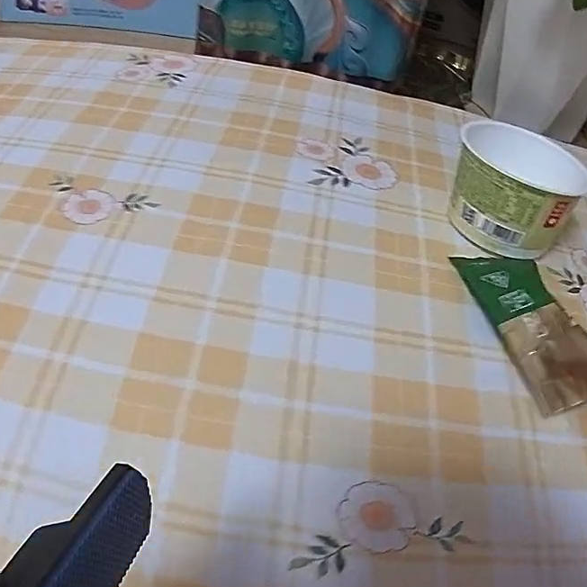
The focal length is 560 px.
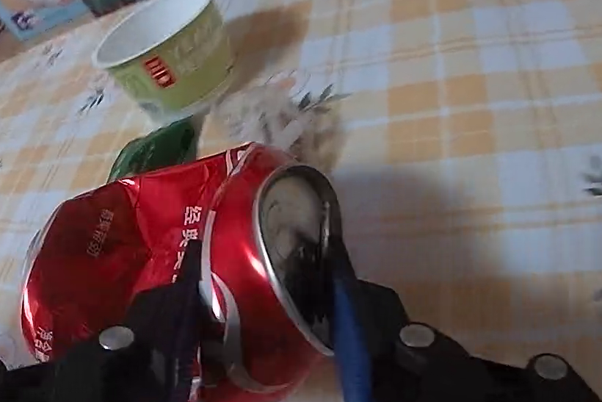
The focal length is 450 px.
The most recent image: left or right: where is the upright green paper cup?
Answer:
left
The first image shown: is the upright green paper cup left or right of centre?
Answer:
right
